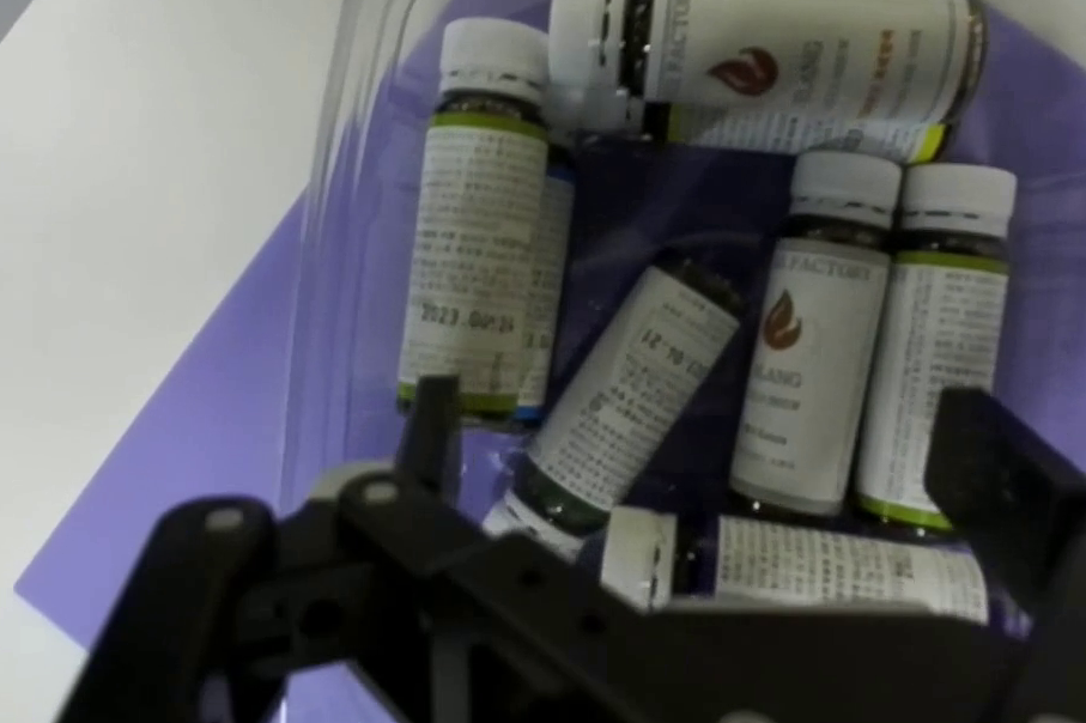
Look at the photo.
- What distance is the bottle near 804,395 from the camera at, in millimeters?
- 181 millimeters.
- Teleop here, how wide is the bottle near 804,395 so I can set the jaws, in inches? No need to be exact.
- 1 inch.
